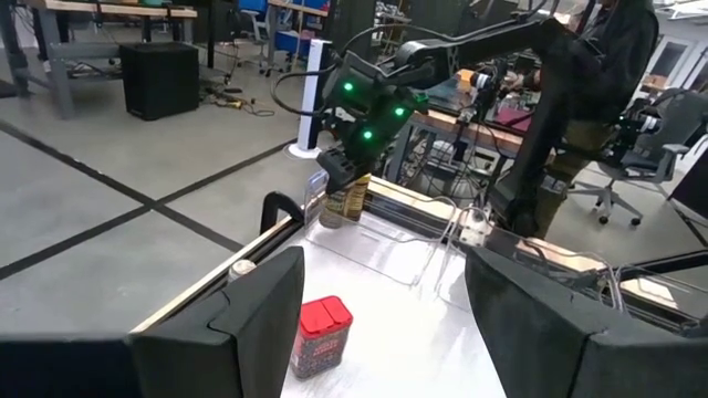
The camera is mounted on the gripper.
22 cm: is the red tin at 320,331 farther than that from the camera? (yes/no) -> yes
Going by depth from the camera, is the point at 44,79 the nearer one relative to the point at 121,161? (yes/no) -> no
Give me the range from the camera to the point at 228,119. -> 350 cm
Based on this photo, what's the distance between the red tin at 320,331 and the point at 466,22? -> 350 cm
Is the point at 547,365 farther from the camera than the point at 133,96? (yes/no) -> no
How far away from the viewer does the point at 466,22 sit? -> 323 cm
